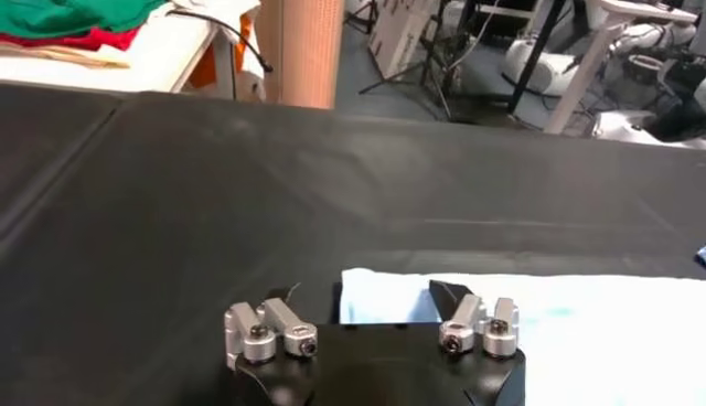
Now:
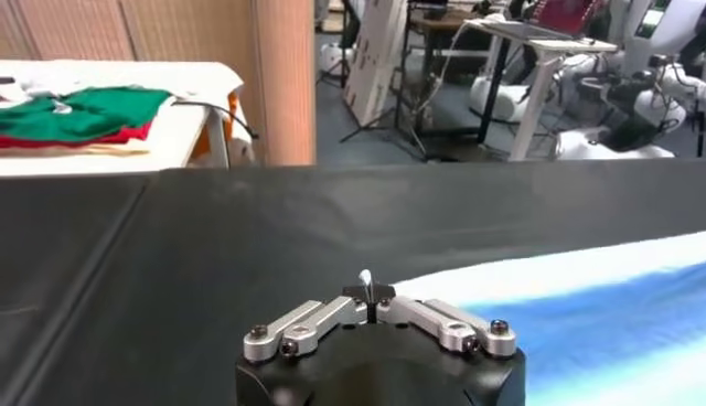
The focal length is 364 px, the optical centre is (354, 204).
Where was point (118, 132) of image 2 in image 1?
[87, 34]
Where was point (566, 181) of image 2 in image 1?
[666, 173]
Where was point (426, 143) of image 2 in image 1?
[452, 106]
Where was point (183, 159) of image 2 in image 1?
[174, 83]
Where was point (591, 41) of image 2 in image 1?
[668, 7]
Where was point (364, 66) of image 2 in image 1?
[396, 11]
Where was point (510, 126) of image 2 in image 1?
[544, 99]
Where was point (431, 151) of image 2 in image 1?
[457, 115]
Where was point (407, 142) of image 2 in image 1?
[431, 103]
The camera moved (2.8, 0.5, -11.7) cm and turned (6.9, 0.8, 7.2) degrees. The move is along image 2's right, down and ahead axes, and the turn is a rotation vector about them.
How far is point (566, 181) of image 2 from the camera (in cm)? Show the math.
In image 1: (666, 173)
Lens distortion: small
Corrected for the turn = (666, 173) rotated by (-6.9, -0.8, -7.2) degrees = (651, 179)
Disparity in x = 651 − 566 = 85 px
Pixels from centre = 651 − 354 = 297 px
Depth = (focal length × move right − pixels from centre × move ahead) ÷ disparity = (364 × 2.8 − 297 × (-11.7)) ÷ 85 = (1019.2 − (-3474.9)) ÷ 85 = 4494.1 ÷ 85 = 52.9 cm
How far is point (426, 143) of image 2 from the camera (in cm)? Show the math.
In image 1: (452, 106)
Lens distortion: small
Corrected for the turn = (452, 106) rotated by (-6.9, -0.8, -7.2) degrees = (434, 141)
Disparity in x = 434 − 426 = 8 px, too small to triangulate
Depth ≈ 244.5 cm
